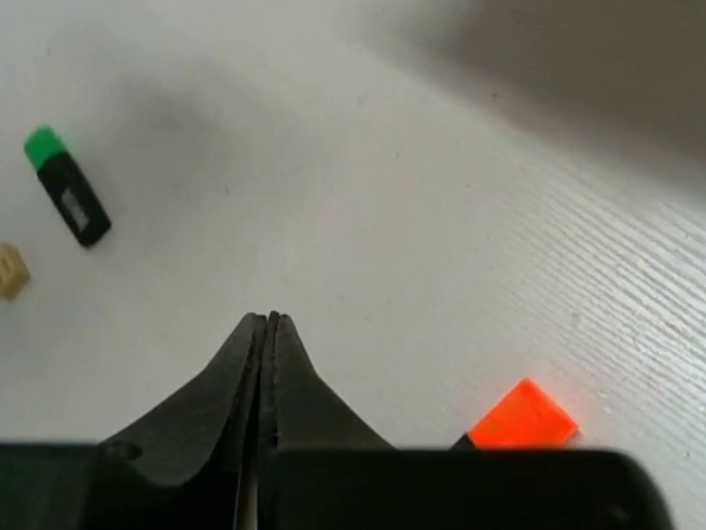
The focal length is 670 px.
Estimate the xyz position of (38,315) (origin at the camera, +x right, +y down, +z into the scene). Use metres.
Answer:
(-0.197, 0.031, 0.401)

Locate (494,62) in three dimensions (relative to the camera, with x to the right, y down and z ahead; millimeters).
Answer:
(67, -98, 324)

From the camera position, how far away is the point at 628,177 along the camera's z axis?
0.920ft

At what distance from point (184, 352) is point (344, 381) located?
9.5cm

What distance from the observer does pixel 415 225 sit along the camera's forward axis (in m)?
0.31

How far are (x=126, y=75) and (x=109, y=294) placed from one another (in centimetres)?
15.8

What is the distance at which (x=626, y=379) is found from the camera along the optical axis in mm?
257

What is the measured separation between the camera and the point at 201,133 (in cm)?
39.1

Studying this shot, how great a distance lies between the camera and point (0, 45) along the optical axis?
522 millimetres

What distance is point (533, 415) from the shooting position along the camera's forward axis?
0.825ft

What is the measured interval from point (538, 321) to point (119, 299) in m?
0.23

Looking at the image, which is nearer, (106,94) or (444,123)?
(444,123)

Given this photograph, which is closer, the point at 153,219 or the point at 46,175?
the point at 153,219

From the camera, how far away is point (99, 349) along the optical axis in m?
0.37

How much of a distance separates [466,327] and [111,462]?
26.1cm

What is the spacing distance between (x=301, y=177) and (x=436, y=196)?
0.08m

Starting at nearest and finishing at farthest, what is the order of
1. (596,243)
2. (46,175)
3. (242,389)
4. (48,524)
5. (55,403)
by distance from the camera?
1. (48,524)
2. (242,389)
3. (596,243)
4. (55,403)
5. (46,175)

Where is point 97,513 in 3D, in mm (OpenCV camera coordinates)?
(-13, 13, 33)

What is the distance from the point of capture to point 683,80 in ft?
0.93

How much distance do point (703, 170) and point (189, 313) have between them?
24.7 cm

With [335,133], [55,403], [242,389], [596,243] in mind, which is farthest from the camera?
[55,403]

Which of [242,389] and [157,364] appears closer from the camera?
[242,389]

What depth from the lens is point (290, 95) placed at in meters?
0.37
